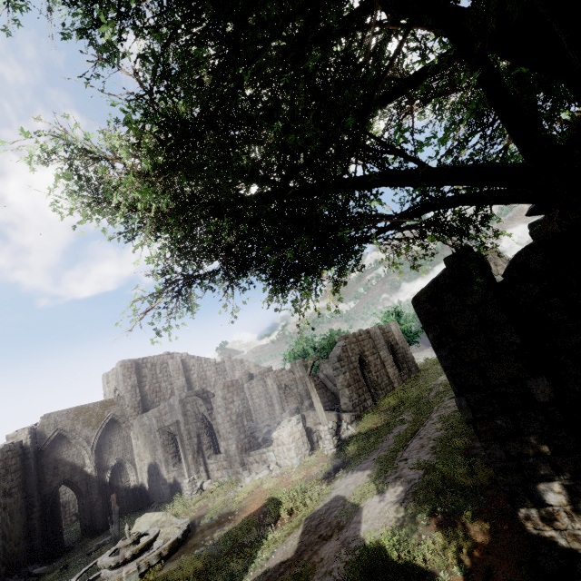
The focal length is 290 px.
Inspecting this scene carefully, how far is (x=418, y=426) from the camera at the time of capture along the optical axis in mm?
12898

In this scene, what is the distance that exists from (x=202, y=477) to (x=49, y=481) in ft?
40.2

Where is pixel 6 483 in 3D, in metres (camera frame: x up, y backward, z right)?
(-12.57, -18.92, -18.48)

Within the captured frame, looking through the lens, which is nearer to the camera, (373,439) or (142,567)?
(142,567)

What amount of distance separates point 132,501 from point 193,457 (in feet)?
34.6

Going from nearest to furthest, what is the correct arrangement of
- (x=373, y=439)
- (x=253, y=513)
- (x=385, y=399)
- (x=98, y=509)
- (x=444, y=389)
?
1. (x=253, y=513)
2. (x=373, y=439)
3. (x=444, y=389)
4. (x=385, y=399)
5. (x=98, y=509)

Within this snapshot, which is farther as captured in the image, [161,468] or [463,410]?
[161,468]

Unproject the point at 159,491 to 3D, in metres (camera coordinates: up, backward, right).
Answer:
(-17.08, -24.67, -11.14)

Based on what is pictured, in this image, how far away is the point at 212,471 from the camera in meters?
19.8

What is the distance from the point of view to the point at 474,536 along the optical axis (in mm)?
5738

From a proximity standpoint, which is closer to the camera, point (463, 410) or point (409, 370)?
point (463, 410)

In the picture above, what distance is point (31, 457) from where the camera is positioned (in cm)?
2139

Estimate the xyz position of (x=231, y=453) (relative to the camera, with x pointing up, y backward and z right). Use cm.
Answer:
(-1013, -1806, -370)

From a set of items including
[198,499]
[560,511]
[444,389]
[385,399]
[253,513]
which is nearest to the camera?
[560,511]

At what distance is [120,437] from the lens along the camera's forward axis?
26.9 metres

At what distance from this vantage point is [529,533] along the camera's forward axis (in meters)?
4.57

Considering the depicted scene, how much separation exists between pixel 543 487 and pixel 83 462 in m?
30.9

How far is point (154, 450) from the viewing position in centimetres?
2455

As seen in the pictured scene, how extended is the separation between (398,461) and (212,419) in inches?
538

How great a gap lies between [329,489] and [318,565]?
369 cm

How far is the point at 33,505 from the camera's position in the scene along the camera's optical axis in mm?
20406

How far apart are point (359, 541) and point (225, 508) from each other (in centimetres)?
833

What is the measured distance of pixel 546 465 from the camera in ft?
14.6
